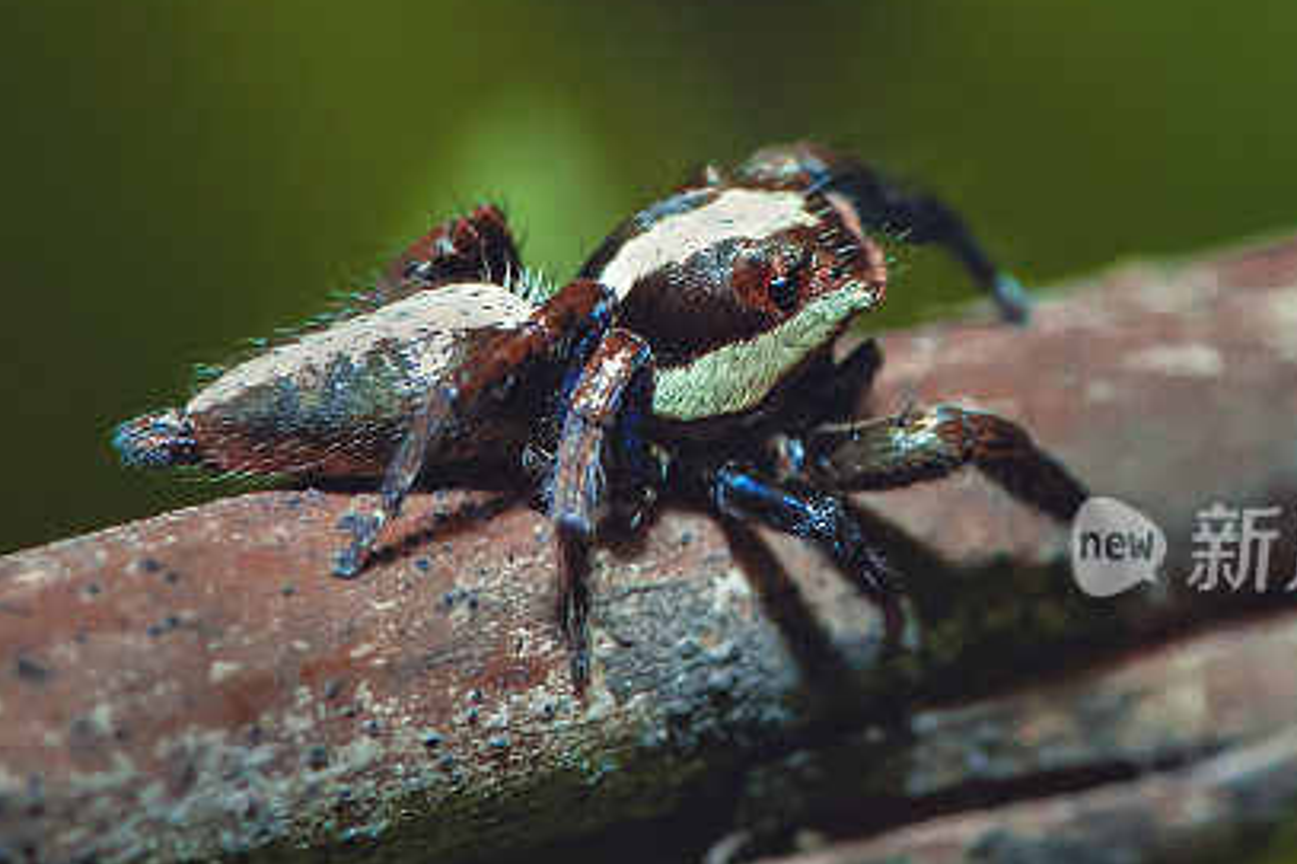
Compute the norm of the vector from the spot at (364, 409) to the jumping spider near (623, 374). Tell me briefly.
The distance is about 0.3 centimetres.
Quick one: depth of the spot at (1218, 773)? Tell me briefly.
It's about 2.7 centimetres away.
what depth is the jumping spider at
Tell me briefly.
Maybe 2.4 centimetres.
